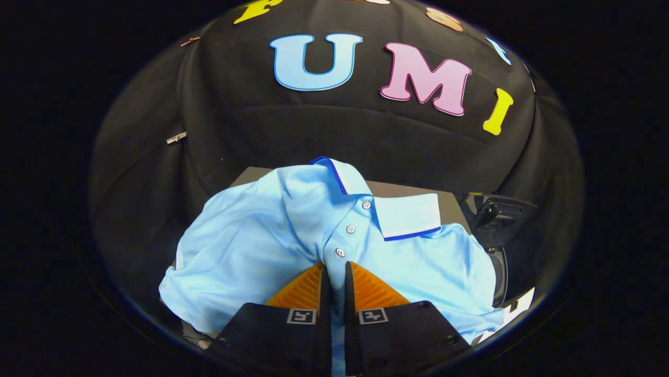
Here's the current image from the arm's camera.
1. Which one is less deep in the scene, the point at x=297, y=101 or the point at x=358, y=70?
point at x=358, y=70
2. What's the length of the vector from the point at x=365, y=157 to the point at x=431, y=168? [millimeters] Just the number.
348
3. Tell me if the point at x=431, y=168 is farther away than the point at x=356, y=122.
yes
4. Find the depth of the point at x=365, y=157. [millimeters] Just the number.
754
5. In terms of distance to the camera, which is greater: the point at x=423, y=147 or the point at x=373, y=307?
point at x=423, y=147
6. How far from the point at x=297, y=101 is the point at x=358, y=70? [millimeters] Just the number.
291
